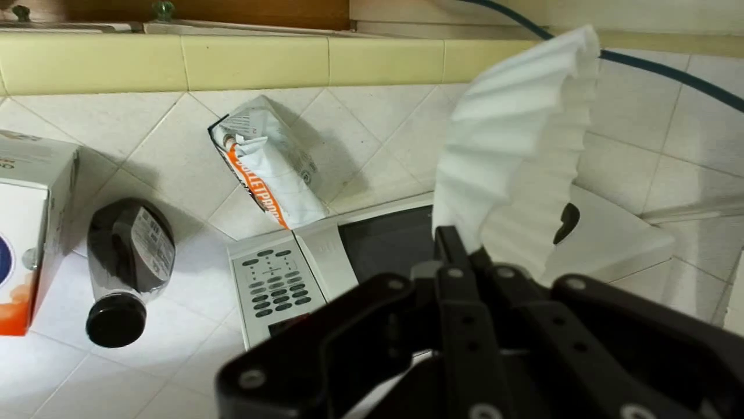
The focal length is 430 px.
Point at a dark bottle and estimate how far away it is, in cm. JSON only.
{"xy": [131, 251], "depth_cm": 39.4}
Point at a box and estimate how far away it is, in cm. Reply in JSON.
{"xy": [35, 221], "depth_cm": 33.3}
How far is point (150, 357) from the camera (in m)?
0.566
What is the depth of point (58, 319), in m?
0.498
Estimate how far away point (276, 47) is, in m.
0.468
